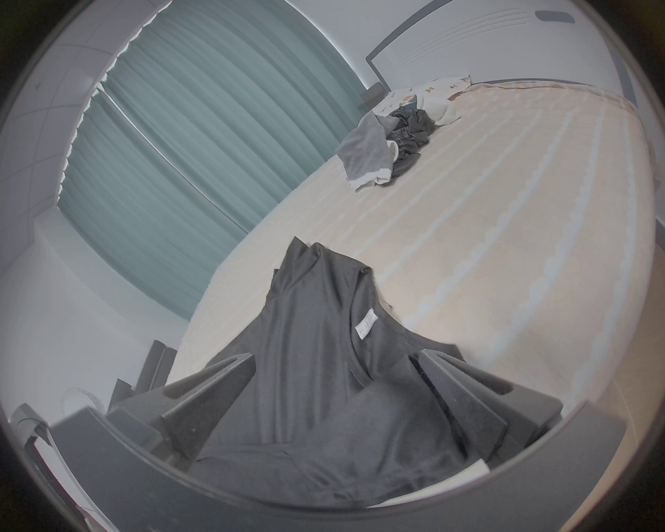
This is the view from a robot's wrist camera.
### How far back from the lens is the spot at pixel column 384, row 351, in centimeters? Answer in a sentence.
The spot at pixel column 384, row 351 sits about 16.7 cm away.

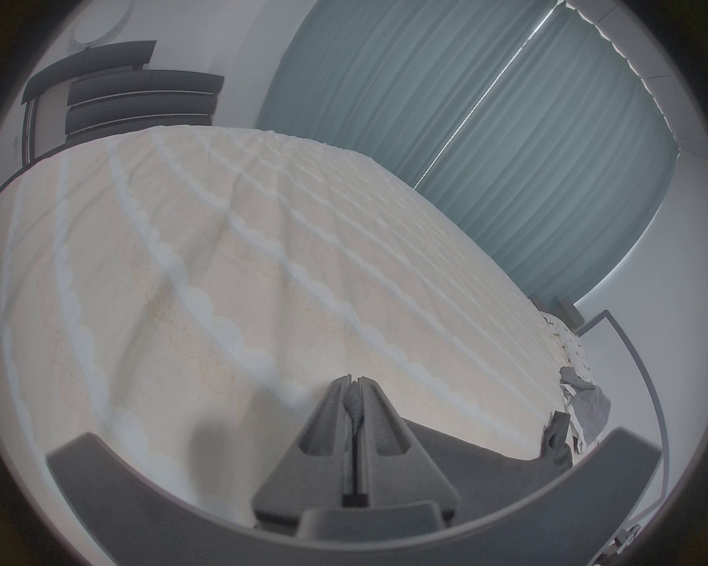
### How far back from the lens is the spot at pixel column 442, row 193, in centimeters? Answer in a sentence.
The spot at pixel column 442, row 193 sits about 119.6 cm away.

